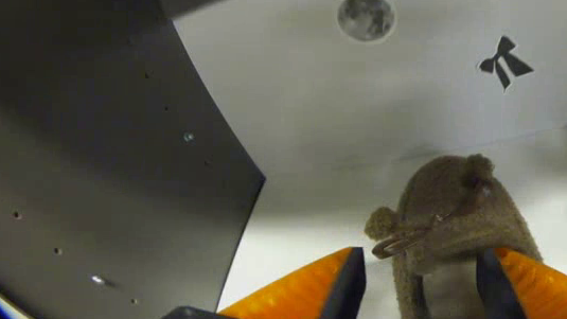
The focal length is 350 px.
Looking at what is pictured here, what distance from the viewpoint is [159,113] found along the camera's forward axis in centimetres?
24.9

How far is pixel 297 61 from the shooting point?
0.814ft

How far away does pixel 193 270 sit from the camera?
24.8cm

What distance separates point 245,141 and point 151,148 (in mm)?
114

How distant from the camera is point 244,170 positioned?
338 millimetres

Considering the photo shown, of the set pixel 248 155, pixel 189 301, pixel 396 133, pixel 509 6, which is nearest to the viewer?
pixel 509 6

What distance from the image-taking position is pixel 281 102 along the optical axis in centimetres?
28.2

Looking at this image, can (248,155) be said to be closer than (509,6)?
No

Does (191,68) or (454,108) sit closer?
(454,108)

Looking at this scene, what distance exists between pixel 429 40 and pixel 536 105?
116mm

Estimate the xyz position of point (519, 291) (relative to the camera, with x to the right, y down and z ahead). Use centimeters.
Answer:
(7.3, 5.9, 9.0)

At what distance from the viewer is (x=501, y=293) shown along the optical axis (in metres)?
0.094

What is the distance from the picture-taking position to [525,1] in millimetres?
158

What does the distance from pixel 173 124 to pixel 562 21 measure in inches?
12.16

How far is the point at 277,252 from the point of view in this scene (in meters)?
0.287

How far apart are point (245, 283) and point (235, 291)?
0.013 meters

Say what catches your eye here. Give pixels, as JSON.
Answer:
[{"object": "shoe cabinet", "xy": [57, 129]}]

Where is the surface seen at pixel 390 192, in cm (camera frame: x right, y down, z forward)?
(9.0, 3.4, 28.1)
